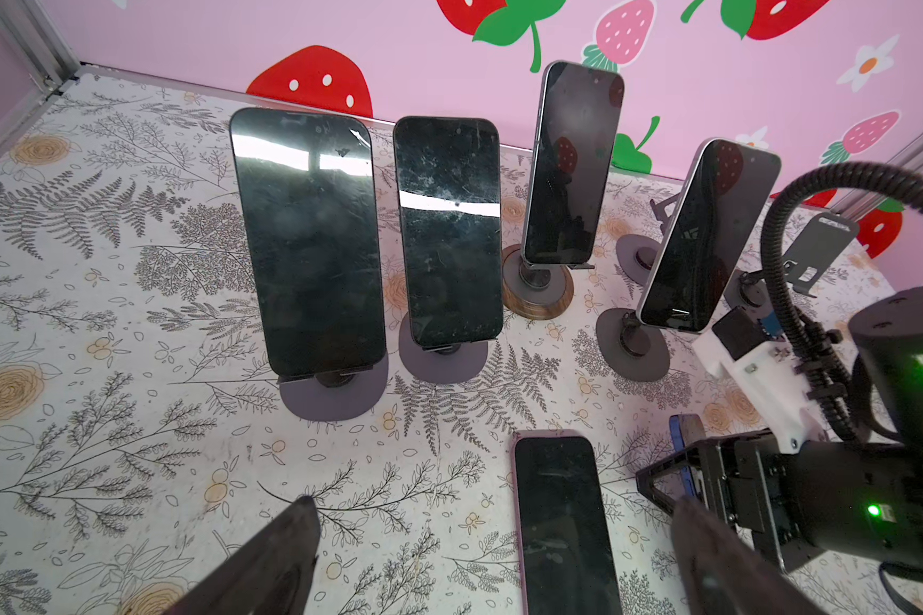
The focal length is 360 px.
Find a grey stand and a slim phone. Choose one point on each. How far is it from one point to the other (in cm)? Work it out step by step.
Grey stand: pixel (453, 365), depth ~ 32.6 cm
Slim phone: pixel (446, 150), depth ~ 23.8 cm
Gap in the image plane ~ 14.6 cm
Depth gap = 32.6 - 23.8 = 8.8 cm
Straight-line distance = sqrt(gap in the image plane**2 + depth gap**2) = sqrt(14.6**2 + 8.8**2) = 17.0 cm
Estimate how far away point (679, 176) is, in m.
0.606
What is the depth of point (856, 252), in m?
0.589
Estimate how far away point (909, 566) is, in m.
0.175
